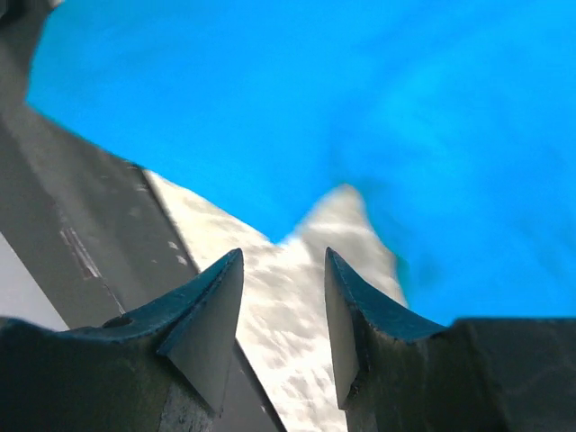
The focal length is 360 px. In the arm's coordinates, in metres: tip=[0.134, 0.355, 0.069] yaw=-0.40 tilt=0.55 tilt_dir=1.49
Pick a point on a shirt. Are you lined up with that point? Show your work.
Shirt: pixel (315, 90)
Where the gripper would land: (305, 214)
Error right in the picture ≈ 0.005 m
Error up in the picture ≈ 0.066 m
Picture right, in the arm's axes = (cos(yaw), sin(yaw)) = (cos(-0.40), sin(-0.40)) = (0.921, -0.389)
Picture up, in the arm's axes = (-sin(yaw), cos(yaw)) = (0.389, 0.921)
Move = error right × picture right + error up × picture up = 0.005 × (0.921, -0.389) + 0.066 × (0.389, 0.921) = (0.030, 0.059) m
Target = tip + move = (0.134, 0.355) + (0.030, 0.059) = (0.164, 0.414) m
Distance to move = √(0.030² + 0.059²) = 0.066 m
Lined up (within 0.02 m)? 0.066 ≥ 0.02, so no
